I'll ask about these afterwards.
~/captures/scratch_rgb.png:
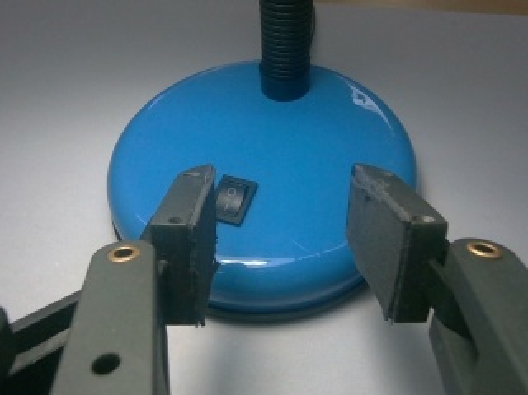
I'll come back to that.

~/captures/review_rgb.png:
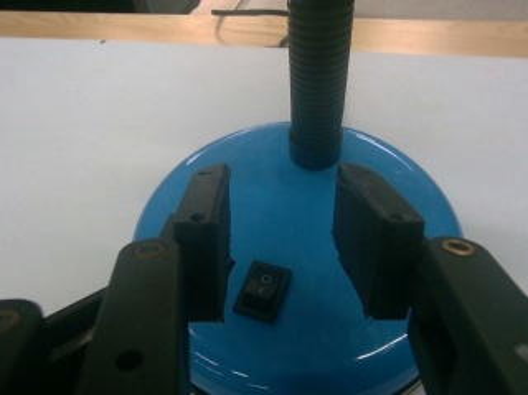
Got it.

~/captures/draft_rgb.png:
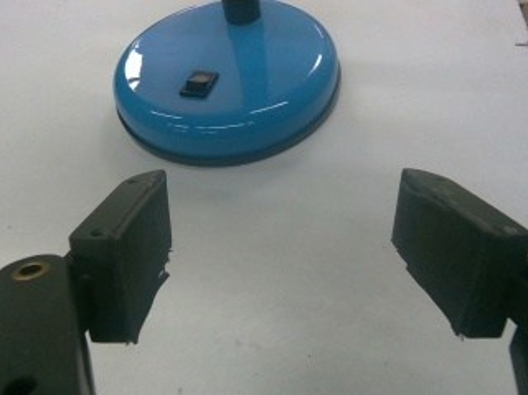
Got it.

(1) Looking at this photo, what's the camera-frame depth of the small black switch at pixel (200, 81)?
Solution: ~19.6 centimeters
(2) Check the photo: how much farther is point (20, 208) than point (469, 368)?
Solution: ~5.9 centimeters
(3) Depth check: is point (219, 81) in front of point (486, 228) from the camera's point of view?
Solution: no
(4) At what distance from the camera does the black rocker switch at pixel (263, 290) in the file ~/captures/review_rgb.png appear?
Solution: ~12.8 centimeters
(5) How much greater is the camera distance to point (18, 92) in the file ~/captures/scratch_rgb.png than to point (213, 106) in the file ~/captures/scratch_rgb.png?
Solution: ~5.3 centimeters
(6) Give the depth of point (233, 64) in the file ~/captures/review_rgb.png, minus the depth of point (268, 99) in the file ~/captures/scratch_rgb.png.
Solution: 10.4 centimeters
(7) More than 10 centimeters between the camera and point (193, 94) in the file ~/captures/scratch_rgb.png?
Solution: yes
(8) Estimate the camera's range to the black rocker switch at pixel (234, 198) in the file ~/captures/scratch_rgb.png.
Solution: ~14.0 centimeters
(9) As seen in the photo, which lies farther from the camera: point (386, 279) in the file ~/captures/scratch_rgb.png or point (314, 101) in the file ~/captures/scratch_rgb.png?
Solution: point (314, 101) in the file ~/captures/scratch_rgb.png
